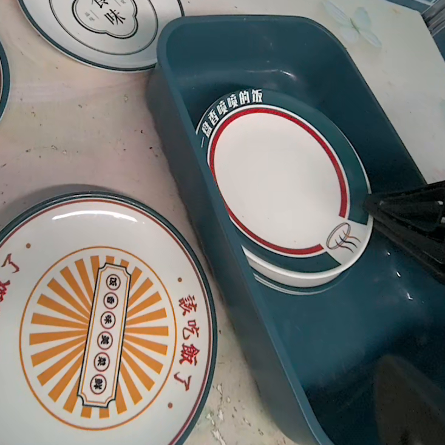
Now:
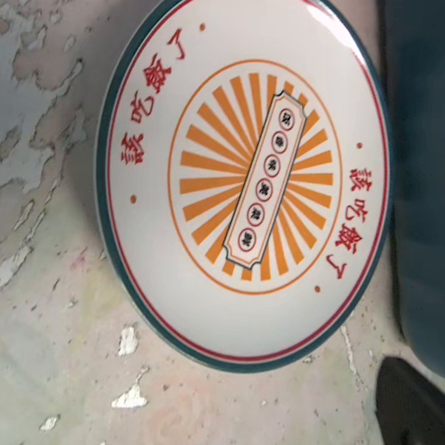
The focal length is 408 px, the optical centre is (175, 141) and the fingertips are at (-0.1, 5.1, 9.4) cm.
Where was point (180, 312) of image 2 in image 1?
out of view
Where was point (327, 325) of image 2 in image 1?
[179, 434]
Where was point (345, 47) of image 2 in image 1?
[143, 216]
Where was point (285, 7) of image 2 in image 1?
[88, 209]
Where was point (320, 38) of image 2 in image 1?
[122, 218]
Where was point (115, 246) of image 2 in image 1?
out of view
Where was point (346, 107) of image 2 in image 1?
[161, 256]
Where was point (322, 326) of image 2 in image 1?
[175, 437]
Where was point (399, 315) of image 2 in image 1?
[267, 407]
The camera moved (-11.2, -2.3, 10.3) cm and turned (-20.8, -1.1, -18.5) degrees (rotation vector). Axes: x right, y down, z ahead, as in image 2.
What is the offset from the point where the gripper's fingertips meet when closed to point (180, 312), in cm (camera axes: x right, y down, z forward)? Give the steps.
Same point in image 1: out of view, so can't triangulate
Depth by eye ≈ 18.5 cm
Right of the camera ≈ 0.3 cm
Down from the camera ≈ 7.2 cm
From the fingertips = (right, down, depth) − fingertips = (0.3, 7.2, 18.5) − (-0.1, 5.1, 9.4) = (0.4, 2.1, 9.1) cm
Between the fingers? no
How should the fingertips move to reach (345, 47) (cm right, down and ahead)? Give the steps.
Same point in image 1: (143, 216)
Lens distortion: small
Corrected for the turn = (143, 216) rotated by (20.8, 1.1, 18.5) degrees = (153, 56)
Shift in x = 153 − 345 = -192 px
Pixels from centre = 153 − 175 = -22 px
Depth = (focal length × move right − pixels from centre × move ahead) ÷ shift = (408 × (-11.2) − (-22) × 10.3) ÷ (-192) = (-4569.6 − (-226.6)) ÷ (-192) = -4343 ÷ (-192) = 22.6 cm
Right of the camera ≈ 9.5 cm
Down from the camera ≈ -4.9 cm
From the fingertips = (right, down, depth) − fingertips = (9.5, -4.9, 22.6) − (-0.1, 5.1, 9.4) = (9.6, -10.0, 13.2) cm
Between the fingers? no
